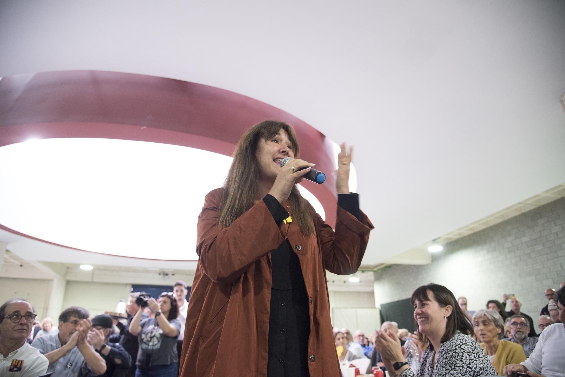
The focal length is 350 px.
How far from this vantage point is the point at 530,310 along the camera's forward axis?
6691mm

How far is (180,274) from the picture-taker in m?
13.4

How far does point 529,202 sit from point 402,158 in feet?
13.2

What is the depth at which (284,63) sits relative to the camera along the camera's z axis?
2766 mm

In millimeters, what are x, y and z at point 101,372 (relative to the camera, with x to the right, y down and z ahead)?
(-1646, 1681, 3215)

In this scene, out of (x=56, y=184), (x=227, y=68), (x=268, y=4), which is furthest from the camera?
(x=56, y=184)

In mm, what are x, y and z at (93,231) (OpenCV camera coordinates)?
(-3151, 712, 5887)

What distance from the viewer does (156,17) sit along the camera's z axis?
2.37 m

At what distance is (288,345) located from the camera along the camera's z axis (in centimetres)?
95

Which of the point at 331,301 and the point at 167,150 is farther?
the point at 331,301

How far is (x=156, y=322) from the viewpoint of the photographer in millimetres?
4000

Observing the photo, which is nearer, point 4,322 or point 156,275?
point 4,322

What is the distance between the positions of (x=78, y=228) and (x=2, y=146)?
2877mm

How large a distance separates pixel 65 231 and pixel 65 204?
2.59 ft

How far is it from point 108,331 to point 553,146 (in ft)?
18.1

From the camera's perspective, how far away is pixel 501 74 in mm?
2979

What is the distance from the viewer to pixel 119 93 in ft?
9.46

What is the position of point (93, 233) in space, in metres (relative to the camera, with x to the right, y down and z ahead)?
(-3.18, 0.76, 5.94)

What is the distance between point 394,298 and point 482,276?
12.2 feet

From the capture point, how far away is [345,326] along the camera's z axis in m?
12.5

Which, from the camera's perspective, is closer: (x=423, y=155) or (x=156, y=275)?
(x=423, y=155)

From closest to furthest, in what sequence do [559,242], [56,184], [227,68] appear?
[227,68], [56,184], [559,242]

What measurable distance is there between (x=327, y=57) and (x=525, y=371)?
9.31 ft
